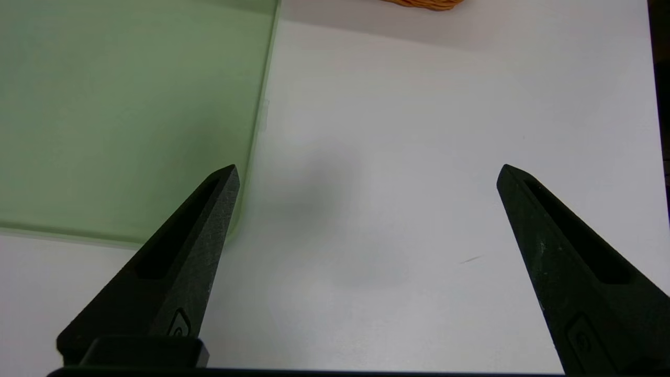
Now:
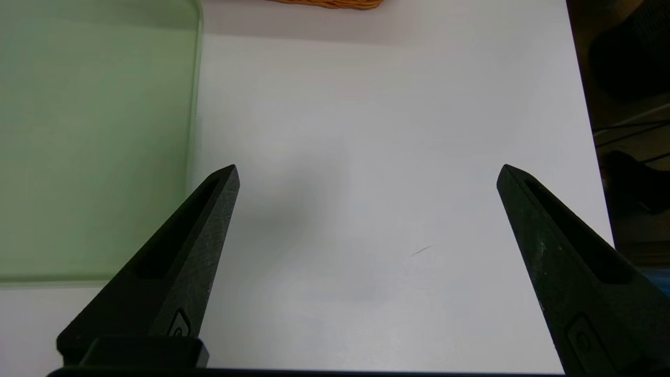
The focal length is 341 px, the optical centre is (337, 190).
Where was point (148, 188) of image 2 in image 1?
[212, 166]
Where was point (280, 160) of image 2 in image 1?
[342, 153]
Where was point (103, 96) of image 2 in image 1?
[178, 71]
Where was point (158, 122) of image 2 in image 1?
[228, 102]
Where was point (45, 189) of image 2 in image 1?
[116, 155]
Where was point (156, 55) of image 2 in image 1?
[231, 36]
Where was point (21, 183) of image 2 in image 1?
[95, 147]
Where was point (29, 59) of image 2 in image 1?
[115, 29]
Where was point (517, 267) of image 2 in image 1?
hidden
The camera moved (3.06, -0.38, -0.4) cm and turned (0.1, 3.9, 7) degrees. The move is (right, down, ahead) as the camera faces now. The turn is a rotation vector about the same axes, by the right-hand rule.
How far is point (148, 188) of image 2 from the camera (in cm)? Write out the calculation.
In image 1: (212, 166)
Lens distortion: small
Without the rotation = (212, 166) rotated by (-0.1, -3.9, -7) degrees = (183, 183)
Parallax in x = 183 - 148 = 35 px
Pixels from centre = 183 - 337 = -154 px
Depth = (focal length · move right - pixels from centre · move ahead) / parallax = (341 · 3.06 - (-154) · (-0.4)) / 35 = (1043.46 - 61.6) / 35 = 981.86 / 35 = 28.1 cm
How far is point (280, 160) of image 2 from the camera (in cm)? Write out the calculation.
In image 1: (342, 153)
Lens distortion: small
Without the rotation = (342, 153) rotated by (-0.1, -3.9, -7) degrees = (314, 155)
Parallax in x = 314 - 280 = 34 px
Pixels from centre = 314 - 337 = -23 px
Depth = (focal length · move right - pixels from centre · move ahead) / parallax = (341 · 3.06 - (-23) · (-0.4)) / 34 = (1043.46 - 9.2) / 34 = 1034.26 / 34 = 30.4 cm
